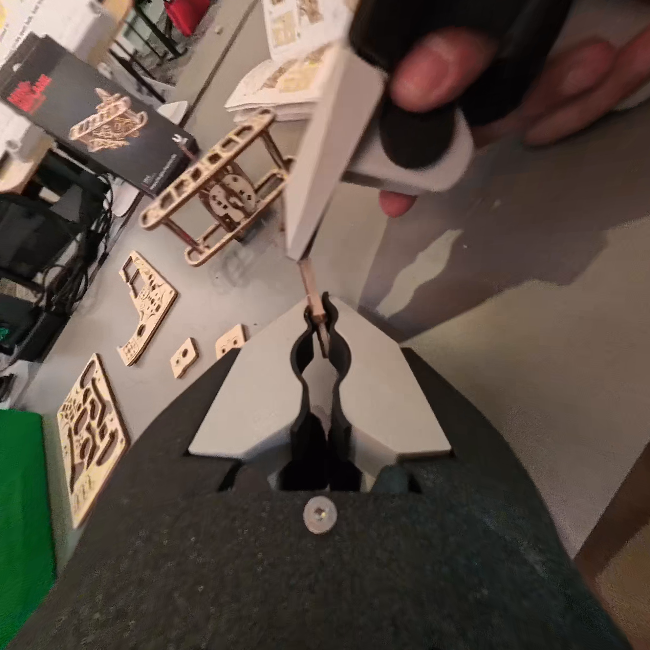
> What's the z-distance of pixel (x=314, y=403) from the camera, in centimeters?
approx. 16 centimeters
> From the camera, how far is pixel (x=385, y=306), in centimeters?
approx. 15 centimeters
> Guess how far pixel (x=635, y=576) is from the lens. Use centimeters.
approx. 8 centimeters
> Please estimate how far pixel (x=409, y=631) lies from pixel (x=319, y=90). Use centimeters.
approx. 30 centimeters
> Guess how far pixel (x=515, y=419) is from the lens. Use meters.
approx. 0.11 meters
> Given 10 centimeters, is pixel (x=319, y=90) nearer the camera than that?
no
